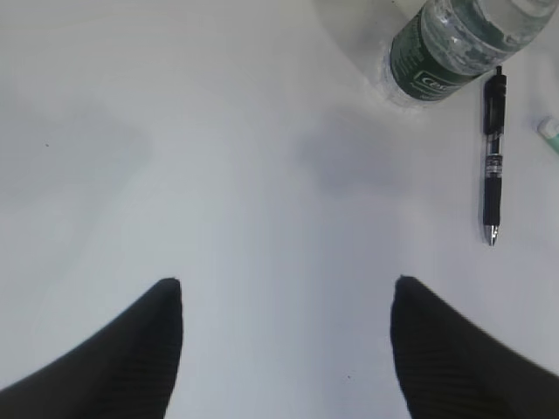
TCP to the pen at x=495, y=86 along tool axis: 26.0cm
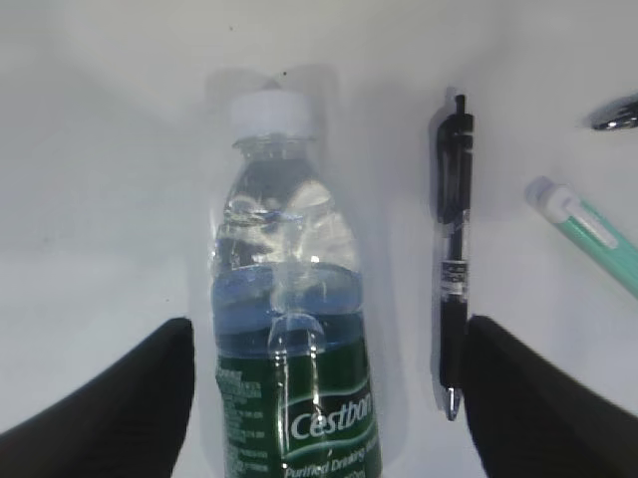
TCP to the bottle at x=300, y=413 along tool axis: 3.1cm
